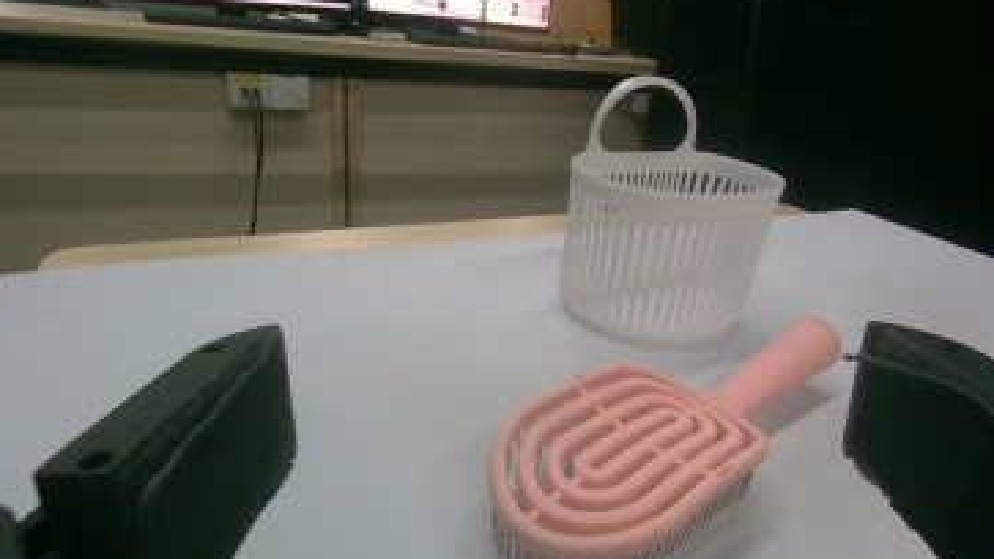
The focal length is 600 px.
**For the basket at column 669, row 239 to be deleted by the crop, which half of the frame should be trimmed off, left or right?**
Right.

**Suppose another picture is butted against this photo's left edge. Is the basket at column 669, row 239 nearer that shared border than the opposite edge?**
No.

